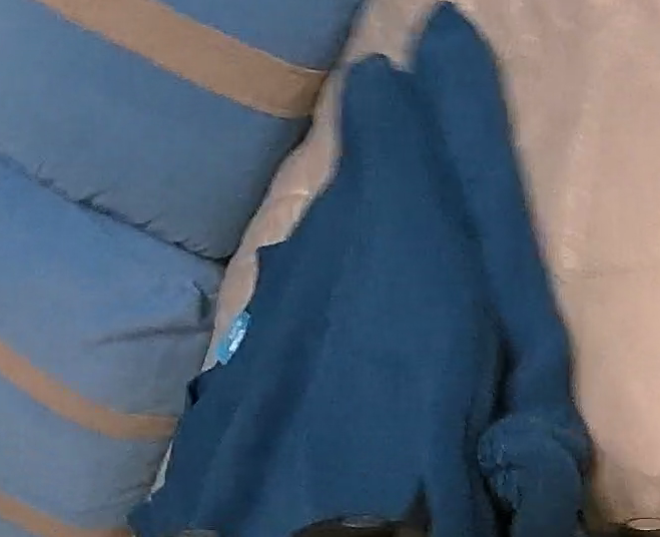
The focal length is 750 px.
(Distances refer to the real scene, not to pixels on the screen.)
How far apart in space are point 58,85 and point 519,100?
1.316 feet

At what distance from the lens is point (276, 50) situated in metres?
0.491

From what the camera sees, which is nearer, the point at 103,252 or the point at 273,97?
the point at 273,97

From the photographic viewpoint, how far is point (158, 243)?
2.045 ft

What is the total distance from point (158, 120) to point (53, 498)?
1.474ft

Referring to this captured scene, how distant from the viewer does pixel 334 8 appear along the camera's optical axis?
0.470m

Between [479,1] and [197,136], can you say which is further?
[197,136]

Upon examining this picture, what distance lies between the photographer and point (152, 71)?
0.510 meters

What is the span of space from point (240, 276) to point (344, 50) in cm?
18.9

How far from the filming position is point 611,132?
19.1cm

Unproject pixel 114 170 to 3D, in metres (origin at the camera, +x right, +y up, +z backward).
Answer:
(-0.170, 0.076, -0.569)

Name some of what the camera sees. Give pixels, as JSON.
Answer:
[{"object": "sweater", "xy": [432, 313]}]

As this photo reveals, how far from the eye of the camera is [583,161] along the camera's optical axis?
200mm

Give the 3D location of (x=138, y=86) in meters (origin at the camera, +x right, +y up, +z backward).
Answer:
(-0.141, 0.128, -0.519)

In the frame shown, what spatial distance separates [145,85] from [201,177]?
0.083 meters

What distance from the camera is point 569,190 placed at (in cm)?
20.2

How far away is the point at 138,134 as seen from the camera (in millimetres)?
543

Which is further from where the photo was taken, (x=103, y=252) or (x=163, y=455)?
(x=163, y=455)
